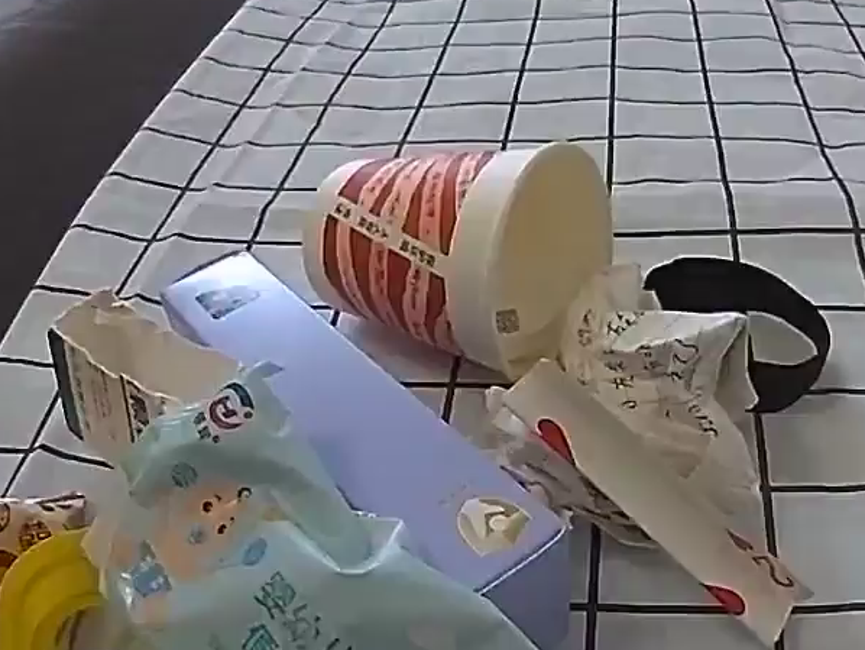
**Express, in the camera's frame, the shift needed to bring the red-and-white paper cup at pixel (466, 252) to the location of the lilac box at pixel (385, 448): left/right, up/down, forward/back.
(A) left 1.7 cm, down 5.1 cm, back 3.0 cm
(B) left 1.7 cm, up 5.1 cm, back 3.0 cm**
A

**I'm curious, is the red-and-white paper cup narrower than 3.4 cm?
(A) No
(B) Yes**
A

